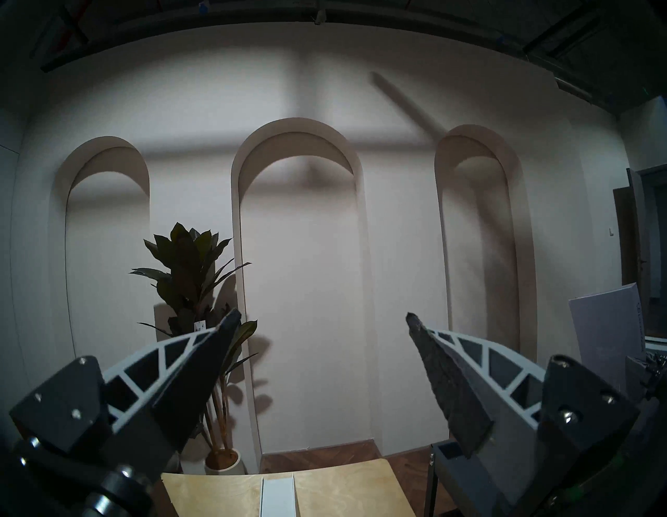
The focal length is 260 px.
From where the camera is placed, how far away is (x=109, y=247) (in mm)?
1496

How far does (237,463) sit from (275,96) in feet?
7.141

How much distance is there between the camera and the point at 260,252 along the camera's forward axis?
5.383ft

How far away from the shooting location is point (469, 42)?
1.719m

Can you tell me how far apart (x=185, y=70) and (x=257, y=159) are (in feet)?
2.496

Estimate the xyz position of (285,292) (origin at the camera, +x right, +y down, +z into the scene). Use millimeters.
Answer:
(-269, 233, 1652)

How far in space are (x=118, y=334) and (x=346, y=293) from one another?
1.550 m

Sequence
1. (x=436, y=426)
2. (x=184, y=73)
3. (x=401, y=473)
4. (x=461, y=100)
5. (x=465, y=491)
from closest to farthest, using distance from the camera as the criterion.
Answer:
(x=465, y=491) < (x=401, y=473) < (x=184, y=73) < (x=436, y=426) < (x=461, y=100)

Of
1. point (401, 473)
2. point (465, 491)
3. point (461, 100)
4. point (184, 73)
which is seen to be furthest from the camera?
point (461, 100)

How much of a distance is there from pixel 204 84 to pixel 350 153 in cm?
103.0

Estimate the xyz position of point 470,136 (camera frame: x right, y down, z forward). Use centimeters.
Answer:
(110.6, -92.6, 181.1)

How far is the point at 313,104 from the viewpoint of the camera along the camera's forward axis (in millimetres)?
1527

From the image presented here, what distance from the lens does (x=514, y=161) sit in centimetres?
174.7

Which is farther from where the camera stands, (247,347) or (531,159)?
(531,159)

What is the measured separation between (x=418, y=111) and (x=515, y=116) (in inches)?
35.34

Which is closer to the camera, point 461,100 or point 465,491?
point 465,491

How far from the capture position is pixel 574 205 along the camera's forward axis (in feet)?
5.796

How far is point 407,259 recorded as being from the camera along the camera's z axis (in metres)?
1.565

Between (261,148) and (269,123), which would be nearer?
(269,123)

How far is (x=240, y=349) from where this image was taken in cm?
140.8

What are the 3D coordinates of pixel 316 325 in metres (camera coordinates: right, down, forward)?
(-0.068, 0.456, 1.668)

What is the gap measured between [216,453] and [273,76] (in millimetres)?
2307

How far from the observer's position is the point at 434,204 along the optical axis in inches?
63.01
